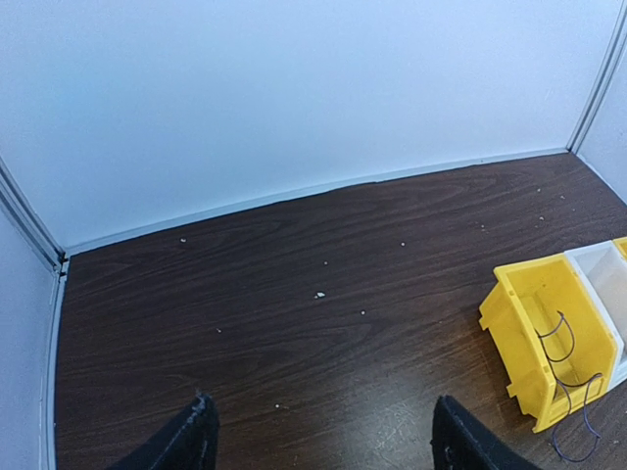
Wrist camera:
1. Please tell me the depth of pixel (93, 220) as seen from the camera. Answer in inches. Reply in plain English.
It's 17.2 inches away.
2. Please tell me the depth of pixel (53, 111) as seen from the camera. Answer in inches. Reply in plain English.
It's 11.7 inches away.
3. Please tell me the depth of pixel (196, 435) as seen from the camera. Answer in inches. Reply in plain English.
It's 3.0 inches away.
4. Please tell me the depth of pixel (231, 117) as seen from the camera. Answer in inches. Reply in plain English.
It's 16.0 inches away.
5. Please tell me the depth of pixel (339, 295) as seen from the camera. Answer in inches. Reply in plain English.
It's 15.5 inches away.
